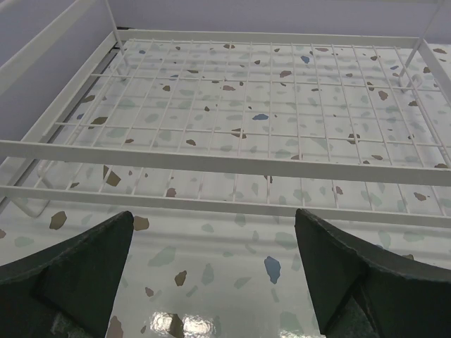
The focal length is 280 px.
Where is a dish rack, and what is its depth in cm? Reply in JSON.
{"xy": [162, 70], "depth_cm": 40.3}
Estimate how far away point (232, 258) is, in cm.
22.5
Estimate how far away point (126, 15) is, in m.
0.494
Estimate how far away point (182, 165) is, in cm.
19.2
